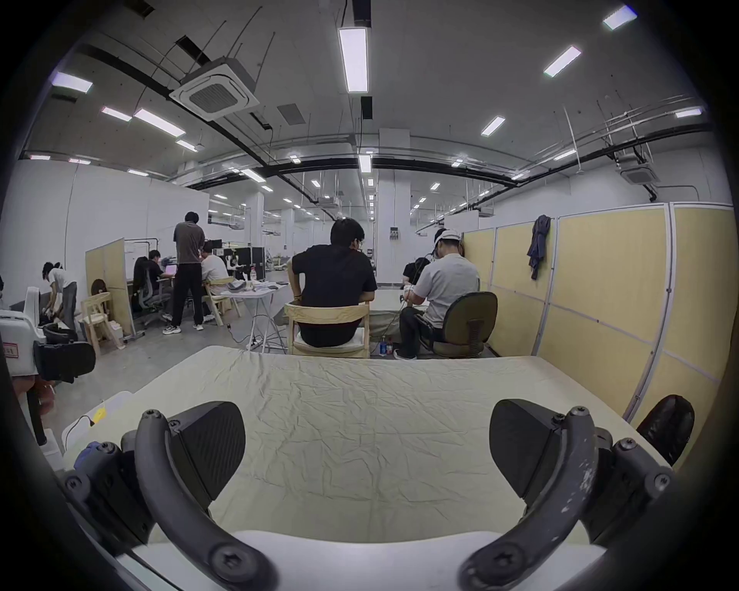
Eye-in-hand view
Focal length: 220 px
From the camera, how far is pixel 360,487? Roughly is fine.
0.4 m from the camera.
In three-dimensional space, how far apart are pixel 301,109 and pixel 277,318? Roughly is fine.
Straight line: 6.0 m.
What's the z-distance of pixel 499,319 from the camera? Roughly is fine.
That's 2.0 m.
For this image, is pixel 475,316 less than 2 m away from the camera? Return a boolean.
true
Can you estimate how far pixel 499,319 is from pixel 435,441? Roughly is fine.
About 1.9 m, straight-line.
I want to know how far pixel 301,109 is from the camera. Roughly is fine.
I'd say 4.4 m.
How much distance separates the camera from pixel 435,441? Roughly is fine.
I'd estimate 0.5 m.
